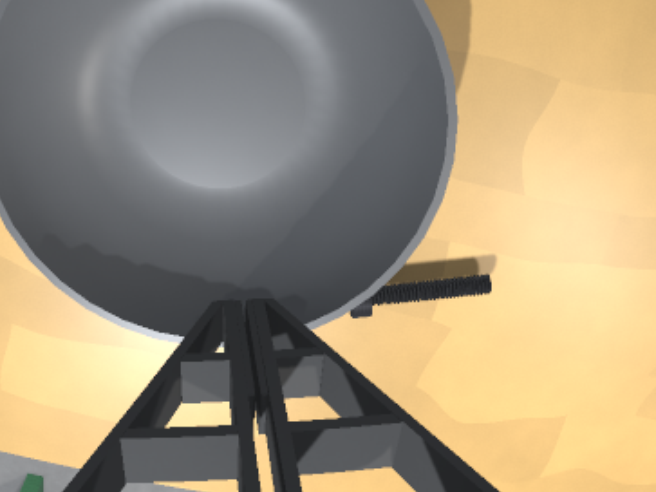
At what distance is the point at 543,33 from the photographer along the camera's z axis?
231mm

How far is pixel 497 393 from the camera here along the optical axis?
297 millimetres

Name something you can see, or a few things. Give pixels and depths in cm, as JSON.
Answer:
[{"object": "bolt", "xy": [425, 292], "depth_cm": 26.0}, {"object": "bowl", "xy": [214, 107], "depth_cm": 23.1}]

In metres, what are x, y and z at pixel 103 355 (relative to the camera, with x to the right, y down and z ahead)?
(-0.092, 0.046, 0.277)

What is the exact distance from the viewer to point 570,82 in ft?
0.786

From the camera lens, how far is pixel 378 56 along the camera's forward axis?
216 mm

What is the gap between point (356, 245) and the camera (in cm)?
23.5

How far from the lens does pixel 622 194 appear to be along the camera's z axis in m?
0.260

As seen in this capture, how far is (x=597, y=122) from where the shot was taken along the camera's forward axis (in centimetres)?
24.7

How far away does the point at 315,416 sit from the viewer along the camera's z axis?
29.6 centimetres
